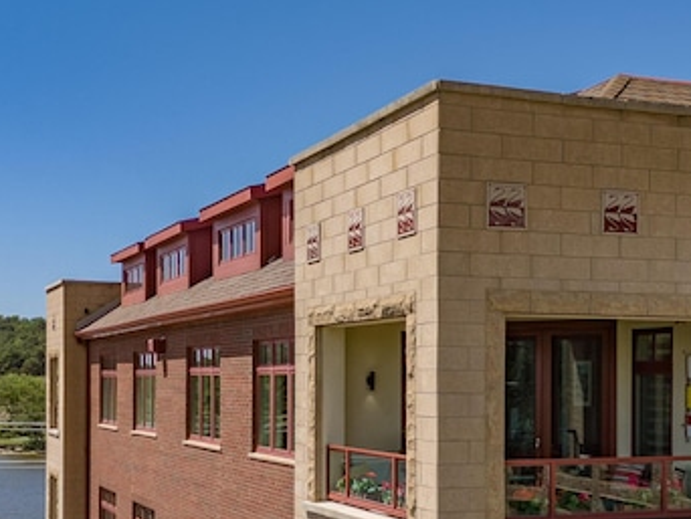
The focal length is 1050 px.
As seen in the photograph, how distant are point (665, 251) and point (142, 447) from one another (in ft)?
46.0

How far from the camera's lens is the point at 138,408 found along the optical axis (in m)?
22.3

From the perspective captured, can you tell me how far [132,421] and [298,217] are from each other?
11.4m

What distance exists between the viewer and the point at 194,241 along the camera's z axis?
21355 mm

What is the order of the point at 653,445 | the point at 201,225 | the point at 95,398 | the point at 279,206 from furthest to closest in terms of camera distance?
1. the point at 95,398
2. the point at 201,225
3. the point at 279,206
4. the point at 653,445

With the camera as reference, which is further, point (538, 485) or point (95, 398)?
point (95, 398)

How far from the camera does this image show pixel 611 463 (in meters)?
9.93

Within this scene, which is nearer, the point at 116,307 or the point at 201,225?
the point at 201,225

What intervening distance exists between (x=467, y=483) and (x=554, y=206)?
267 centimetres

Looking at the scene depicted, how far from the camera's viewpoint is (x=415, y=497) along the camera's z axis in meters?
9.55

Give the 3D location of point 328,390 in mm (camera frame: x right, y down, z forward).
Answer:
(-193, 1474, 11745)

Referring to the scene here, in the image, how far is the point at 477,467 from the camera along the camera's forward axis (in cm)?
927

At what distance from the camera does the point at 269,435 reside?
14709mm

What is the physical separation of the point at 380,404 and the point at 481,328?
3.34 meters

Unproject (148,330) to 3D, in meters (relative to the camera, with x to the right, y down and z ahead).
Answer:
(-3.95, 1.43, 21.16)

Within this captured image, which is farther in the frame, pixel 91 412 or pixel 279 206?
pixel 91 412

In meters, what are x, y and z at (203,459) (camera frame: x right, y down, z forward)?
(-2.37, 3.32, 17.35)

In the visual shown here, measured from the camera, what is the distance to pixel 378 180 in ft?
34.8

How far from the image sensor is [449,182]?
945 cm

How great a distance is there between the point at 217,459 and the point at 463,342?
8.29 meters

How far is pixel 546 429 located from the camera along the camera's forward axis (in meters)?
11.1

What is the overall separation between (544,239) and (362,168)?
7.29 ft

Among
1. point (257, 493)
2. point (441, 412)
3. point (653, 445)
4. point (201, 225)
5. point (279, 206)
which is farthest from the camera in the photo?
point (201, 225)
